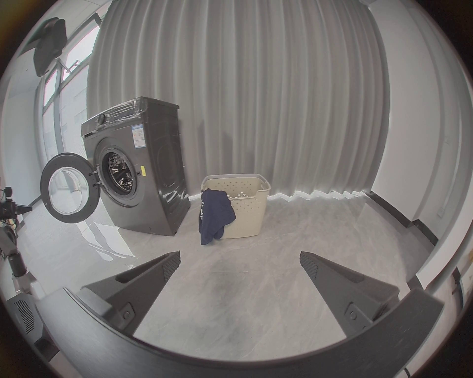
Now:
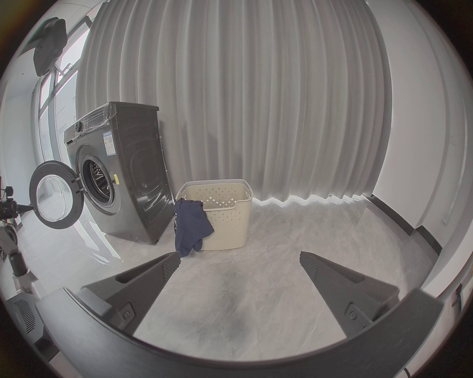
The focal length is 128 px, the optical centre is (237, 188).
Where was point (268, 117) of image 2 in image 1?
[278, 119]
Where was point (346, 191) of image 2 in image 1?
[346, 187]
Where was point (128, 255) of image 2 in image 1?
[147, 247]
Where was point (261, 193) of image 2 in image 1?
[271, 188]
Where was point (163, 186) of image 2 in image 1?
[181, 181]
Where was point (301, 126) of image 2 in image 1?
[307, 128]
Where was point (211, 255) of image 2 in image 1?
[229, 242]
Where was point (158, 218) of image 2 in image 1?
[177, 210]
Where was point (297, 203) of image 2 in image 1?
[302, 197]
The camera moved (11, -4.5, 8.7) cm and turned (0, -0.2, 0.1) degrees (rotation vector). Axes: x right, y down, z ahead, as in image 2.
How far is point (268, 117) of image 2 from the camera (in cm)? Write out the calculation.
Same point in image 1: (278, 119)
Lens distortion: too large to triangulate
Depth by eye ≈ 85.7 cm
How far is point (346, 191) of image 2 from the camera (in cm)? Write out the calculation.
Same point in image 1: (346, 187)
Lens distortion: too large to triangulate
Depth by eye ≈ 113.8 cm
